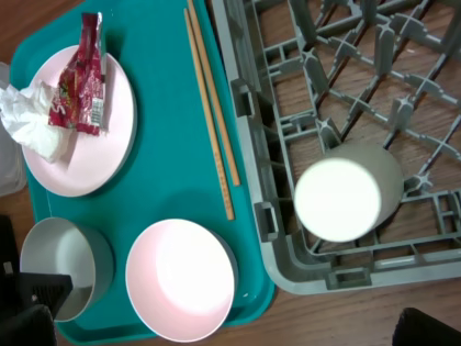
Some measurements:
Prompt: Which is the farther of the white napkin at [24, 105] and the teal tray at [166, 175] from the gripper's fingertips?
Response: The white napkin

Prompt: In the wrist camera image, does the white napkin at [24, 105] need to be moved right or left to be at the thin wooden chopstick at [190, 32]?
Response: Right

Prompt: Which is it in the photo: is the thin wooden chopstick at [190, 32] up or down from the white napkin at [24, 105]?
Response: Up

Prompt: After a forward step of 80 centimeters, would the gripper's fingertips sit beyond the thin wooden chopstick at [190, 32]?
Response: Yes

